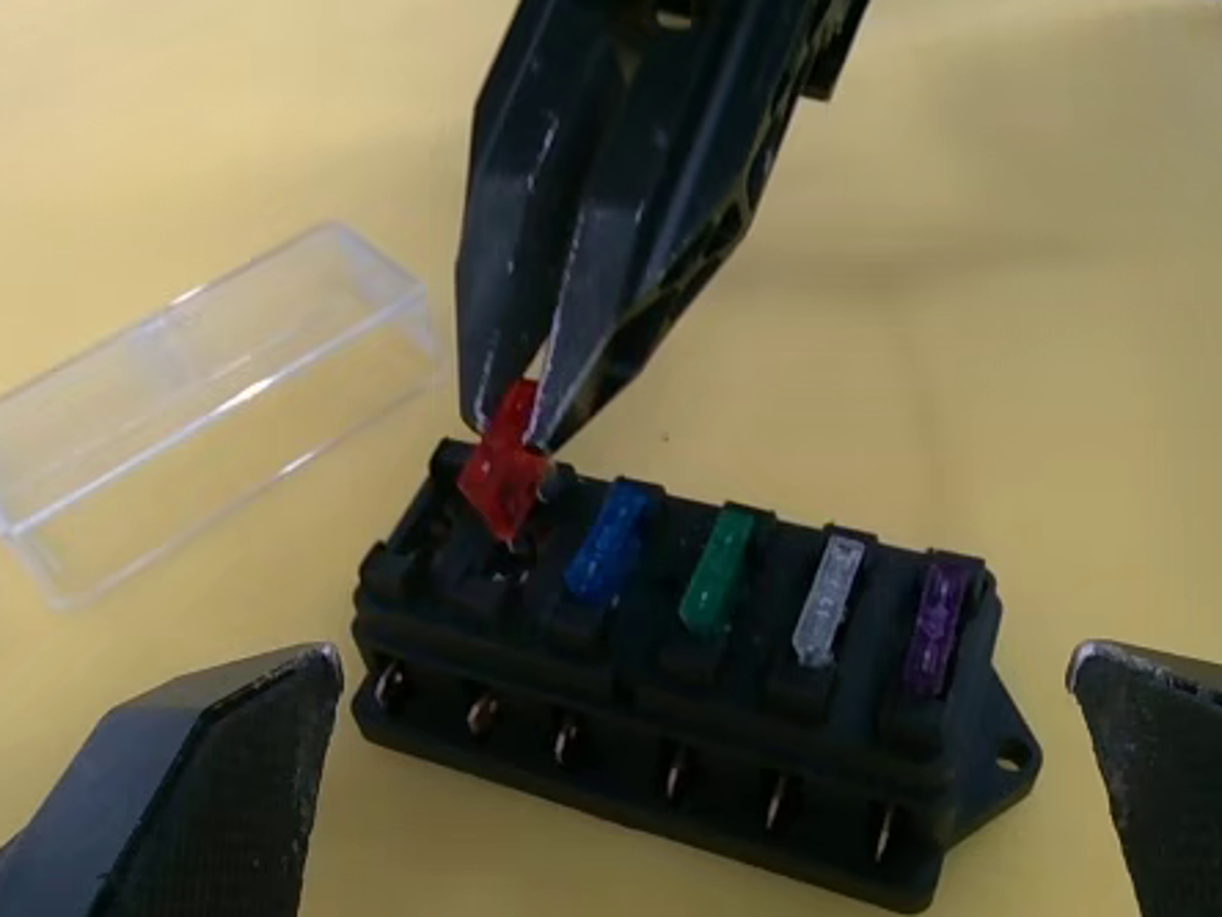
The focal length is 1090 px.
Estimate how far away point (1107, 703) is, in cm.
9.8
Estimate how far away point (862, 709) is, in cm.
15.4
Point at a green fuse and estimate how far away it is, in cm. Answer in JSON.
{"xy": [708, 593], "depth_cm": 15.8}
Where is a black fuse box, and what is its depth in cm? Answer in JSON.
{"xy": [827, 777], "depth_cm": 15.5}
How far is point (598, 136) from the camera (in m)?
0.144
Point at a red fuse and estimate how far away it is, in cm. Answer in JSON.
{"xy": [502, 475], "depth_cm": 15.7}
